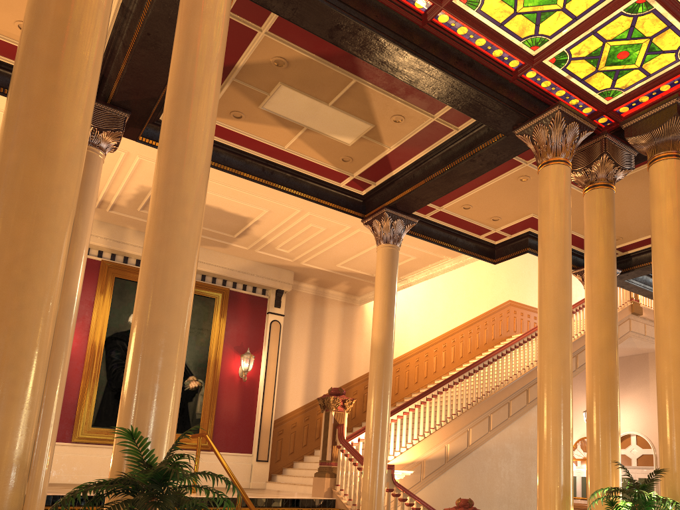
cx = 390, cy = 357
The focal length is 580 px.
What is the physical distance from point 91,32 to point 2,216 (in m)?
1.03

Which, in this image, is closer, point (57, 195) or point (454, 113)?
point (57, 195)

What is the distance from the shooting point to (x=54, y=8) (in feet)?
8.79

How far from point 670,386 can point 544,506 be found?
5.54 feet

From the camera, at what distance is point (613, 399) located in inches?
247

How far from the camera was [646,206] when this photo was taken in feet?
29.6

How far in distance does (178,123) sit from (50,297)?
1.83 meters

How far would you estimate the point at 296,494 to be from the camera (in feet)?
32.6

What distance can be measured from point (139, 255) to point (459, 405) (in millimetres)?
6840

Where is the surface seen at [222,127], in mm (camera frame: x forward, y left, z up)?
(7431, 2144, 2961)

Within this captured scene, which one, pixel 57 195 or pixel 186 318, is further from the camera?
pixel 186 318

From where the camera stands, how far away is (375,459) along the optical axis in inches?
324

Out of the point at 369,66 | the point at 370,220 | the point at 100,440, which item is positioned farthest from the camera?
the point at 100,440

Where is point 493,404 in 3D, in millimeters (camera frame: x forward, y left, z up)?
(11581, -2172, -940)

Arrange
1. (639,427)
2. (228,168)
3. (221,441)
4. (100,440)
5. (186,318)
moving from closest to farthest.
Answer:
(186,318) < (228,168) < (100,440) < (221,441) < (639,427)

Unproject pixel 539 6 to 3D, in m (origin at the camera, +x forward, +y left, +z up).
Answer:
(5.29, -1.37, 3.22)

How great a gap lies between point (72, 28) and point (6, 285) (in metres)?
1.27

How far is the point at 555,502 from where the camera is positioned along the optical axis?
18.3 feet

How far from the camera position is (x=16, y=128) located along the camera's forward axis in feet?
8.37

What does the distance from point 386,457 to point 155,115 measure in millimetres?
5429

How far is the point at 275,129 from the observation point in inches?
292

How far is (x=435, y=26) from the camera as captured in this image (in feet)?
18.2
